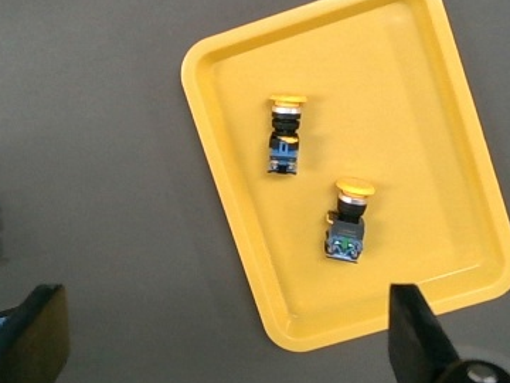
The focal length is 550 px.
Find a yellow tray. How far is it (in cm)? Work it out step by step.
Location: (420, 94)
Endpoints: (224, 210), (481, 124)
Size in the image = √((481 − 224)² + (210 − 124)²) = 271 px
Real size ≈ 26.8 cm
Depth = focal length × real size / size in the image = 550 × 26.8 / 271 = 54.4 cm
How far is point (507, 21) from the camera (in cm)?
54.9
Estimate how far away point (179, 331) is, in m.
0.60
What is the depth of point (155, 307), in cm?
60.4
